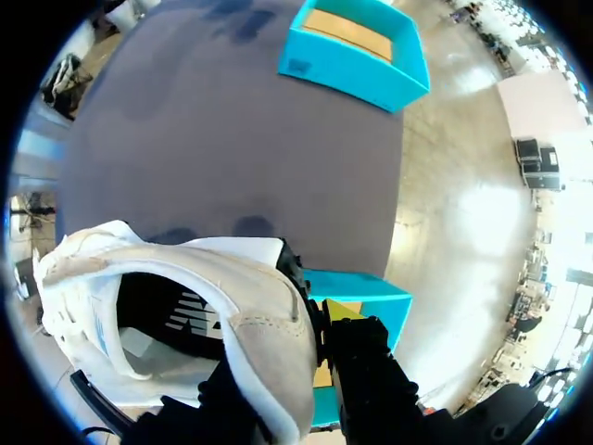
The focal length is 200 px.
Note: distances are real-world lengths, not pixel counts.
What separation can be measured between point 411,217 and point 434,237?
37.8cm

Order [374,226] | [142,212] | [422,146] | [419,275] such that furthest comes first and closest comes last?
[419,275] > [422,146] > [374,226] > [142,212]

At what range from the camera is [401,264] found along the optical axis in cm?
144.5

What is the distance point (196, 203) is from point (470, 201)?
2.510 m

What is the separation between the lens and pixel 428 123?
4.643 ft

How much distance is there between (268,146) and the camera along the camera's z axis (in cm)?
34.0

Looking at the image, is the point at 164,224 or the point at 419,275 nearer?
the point at 164,224

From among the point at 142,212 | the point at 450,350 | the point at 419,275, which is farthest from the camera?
the point at 450,350

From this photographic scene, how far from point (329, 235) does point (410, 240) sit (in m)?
1.323

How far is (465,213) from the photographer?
1.672 meters

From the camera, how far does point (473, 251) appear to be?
1.815 m

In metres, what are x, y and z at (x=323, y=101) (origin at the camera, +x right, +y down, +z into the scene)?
(0.031, -0.274, 0.359)

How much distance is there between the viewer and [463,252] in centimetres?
173.0

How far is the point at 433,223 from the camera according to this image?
4.959 feet

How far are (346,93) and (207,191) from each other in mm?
368

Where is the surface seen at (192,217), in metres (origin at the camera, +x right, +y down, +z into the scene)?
(-0.218, -0.020, 0.315)

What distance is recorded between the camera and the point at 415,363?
5.712 feet

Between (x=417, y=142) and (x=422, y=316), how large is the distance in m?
1.696

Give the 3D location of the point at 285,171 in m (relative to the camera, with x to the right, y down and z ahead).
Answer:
(-0.045, -0.105, 0.355)

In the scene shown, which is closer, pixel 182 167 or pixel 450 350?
pixel 182 167

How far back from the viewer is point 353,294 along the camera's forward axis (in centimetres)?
26.9

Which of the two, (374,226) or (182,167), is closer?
(182,167)

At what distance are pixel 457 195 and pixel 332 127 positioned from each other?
76.50 inches
